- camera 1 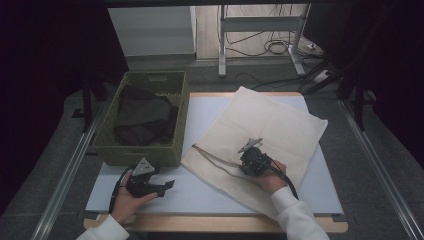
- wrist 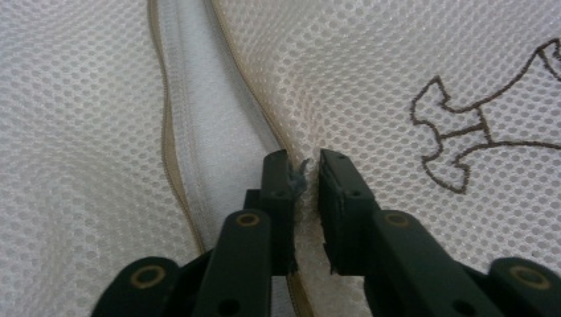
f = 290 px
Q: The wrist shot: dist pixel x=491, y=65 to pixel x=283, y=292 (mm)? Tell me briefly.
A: Pixel x=491, y=65 and pixel x=283, y=292 are 130 mm apart.
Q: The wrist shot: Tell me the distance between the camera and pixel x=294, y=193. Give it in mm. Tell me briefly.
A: The camera sees pixel x=294, y=193 at a depth of 90 mm.
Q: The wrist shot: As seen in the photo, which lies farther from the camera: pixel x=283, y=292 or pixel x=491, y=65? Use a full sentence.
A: Of pixel x=283, y=292 and pixel x=491, y=65, the one sitting further away is pixel x=491, y=65.
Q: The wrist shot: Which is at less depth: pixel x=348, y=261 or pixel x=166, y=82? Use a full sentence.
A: For pixel x=348, y=261 versus pixel x=166, y=82, closer to the camera is pixel x=348, y=261.
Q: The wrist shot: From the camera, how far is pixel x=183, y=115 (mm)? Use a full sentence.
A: The estimated depth of pixel x=183, y=115 from the camera is 128 mm.
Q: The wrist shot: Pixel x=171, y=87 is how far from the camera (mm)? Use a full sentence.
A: As far as I can tell, pixel x=171, y=87 is 130 mm from the camera.
